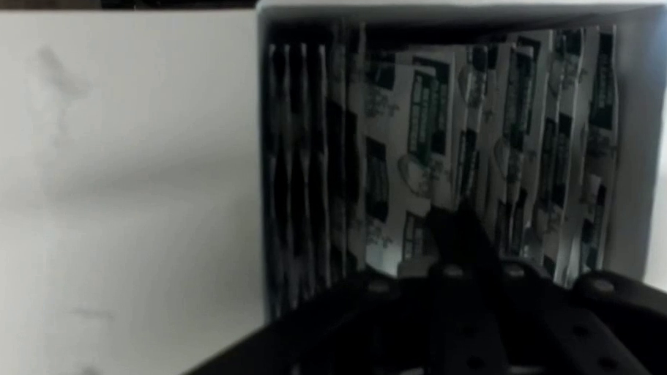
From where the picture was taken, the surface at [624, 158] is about 6.1 in away.
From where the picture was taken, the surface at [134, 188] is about 4.7 in away.
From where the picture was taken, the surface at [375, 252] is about 6.7 in away.
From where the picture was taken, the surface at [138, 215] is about 4.7 in away.
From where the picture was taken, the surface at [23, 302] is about 4.5 in away.
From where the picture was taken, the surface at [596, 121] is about 6.4 in away.
